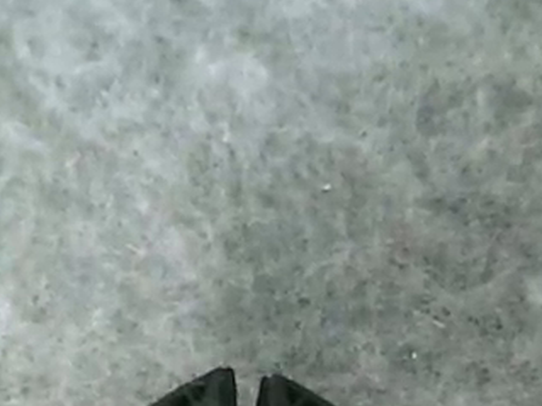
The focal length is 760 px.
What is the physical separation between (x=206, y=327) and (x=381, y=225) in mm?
34

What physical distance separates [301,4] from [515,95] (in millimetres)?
37

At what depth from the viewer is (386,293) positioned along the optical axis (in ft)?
0.42

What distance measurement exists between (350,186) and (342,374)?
0.107 feet

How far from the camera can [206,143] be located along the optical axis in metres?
0.13

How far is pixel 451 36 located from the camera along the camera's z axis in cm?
12.3

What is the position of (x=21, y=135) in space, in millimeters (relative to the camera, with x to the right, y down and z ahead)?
(-40, -11, 126)

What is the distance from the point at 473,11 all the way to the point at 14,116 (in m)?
0.07

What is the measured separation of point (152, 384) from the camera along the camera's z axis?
0.13 meters

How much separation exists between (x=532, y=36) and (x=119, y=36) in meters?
0.07

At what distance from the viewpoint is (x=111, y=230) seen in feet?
0.42

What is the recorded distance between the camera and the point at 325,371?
0.13 meters

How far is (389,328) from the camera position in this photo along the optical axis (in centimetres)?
12.9

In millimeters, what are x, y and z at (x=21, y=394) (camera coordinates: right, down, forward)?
(-43, 33, 131)

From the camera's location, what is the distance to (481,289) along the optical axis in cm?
12.8

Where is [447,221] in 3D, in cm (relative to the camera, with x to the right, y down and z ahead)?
(2.9, 0.3, 12.7)

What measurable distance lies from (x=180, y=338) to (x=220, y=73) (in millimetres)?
44

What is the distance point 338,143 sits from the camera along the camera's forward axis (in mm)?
125
